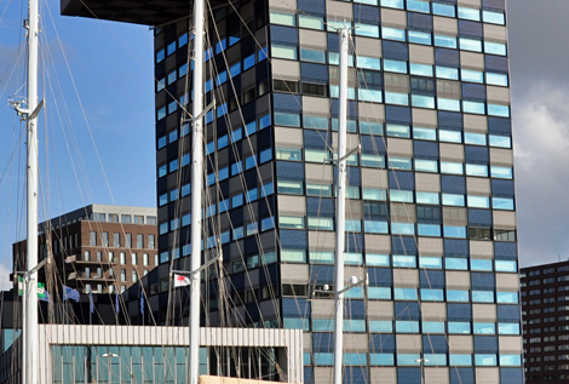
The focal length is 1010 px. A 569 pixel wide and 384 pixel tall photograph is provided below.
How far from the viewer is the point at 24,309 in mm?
45587

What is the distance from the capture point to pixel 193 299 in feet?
172

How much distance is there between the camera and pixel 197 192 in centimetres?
5153

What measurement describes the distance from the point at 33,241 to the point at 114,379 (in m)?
30.8

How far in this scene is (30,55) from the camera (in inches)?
1893

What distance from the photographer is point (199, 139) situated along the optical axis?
5366cm

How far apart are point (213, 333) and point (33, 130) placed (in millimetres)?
33867

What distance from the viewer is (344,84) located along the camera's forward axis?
202ft

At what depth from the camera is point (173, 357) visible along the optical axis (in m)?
75.7

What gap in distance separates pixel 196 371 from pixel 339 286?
11564mm

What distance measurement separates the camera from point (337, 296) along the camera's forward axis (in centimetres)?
5849

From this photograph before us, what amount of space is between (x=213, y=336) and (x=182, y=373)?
3733 mm

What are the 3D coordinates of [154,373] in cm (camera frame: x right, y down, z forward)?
(-973, 1358, 7485)

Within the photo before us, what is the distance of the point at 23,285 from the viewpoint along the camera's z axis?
44935 millimetres

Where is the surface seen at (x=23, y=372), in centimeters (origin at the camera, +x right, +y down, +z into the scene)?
(-1191, 825, 4542)

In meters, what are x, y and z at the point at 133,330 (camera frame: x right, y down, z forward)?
(-11.17, 10.24, 74.22)
